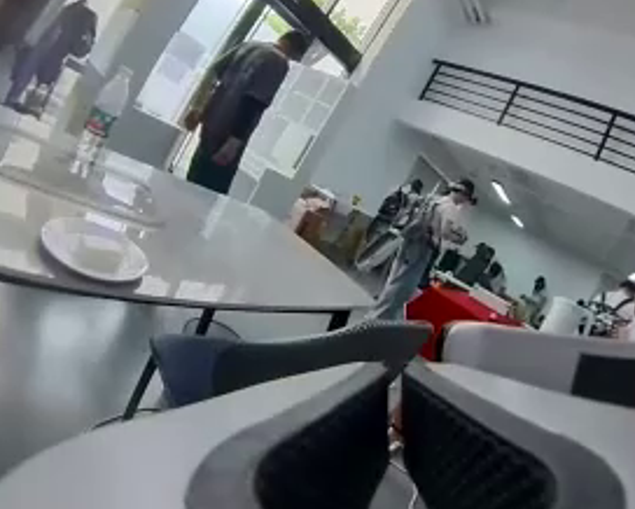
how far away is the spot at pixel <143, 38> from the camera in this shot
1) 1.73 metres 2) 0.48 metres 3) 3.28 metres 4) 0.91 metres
1) 1.73 metres
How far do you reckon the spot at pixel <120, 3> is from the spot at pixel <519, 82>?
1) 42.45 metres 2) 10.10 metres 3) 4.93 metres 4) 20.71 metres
3) 4.93 metres
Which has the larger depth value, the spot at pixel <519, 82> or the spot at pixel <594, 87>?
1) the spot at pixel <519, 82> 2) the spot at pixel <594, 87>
1) the spot at pixel <519, 82>
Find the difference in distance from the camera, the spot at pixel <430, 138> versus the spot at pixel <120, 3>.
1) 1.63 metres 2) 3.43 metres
2) 3.43 metres
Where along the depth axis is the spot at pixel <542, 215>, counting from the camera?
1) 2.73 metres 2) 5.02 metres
2) 5.02 metres
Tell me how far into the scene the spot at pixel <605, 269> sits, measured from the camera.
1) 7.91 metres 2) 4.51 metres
2) 4.51 metres
